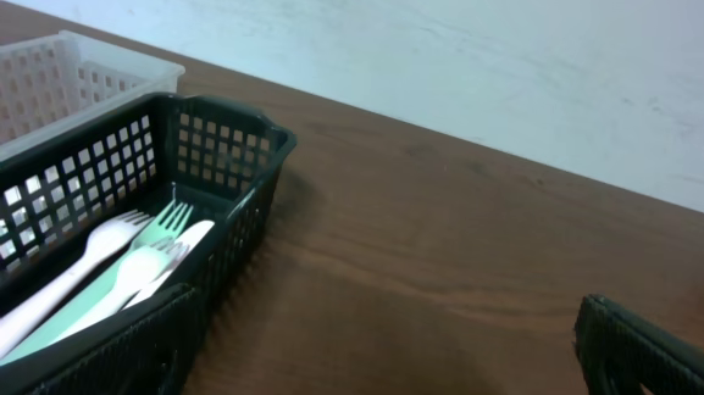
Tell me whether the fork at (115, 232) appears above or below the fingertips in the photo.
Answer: above
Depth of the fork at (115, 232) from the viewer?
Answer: 0.287m
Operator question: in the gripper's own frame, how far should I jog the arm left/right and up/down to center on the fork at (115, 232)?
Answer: left by 0.200m and down by 0.085m
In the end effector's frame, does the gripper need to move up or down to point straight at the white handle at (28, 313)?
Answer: down
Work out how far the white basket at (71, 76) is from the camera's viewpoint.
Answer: 0.363m
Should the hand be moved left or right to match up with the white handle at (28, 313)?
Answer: left
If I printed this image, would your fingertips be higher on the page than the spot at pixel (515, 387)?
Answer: yes
